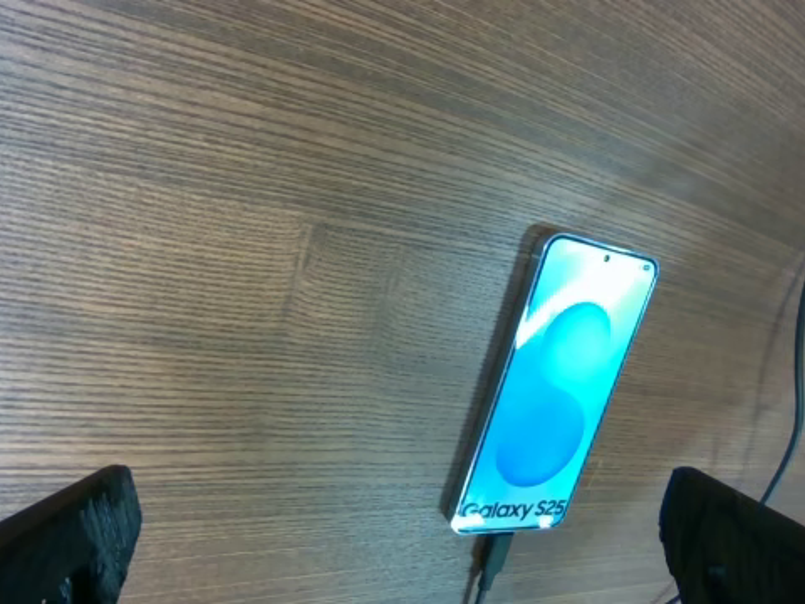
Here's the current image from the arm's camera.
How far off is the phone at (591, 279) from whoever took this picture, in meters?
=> 0.234m
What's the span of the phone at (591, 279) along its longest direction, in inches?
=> 5.6in
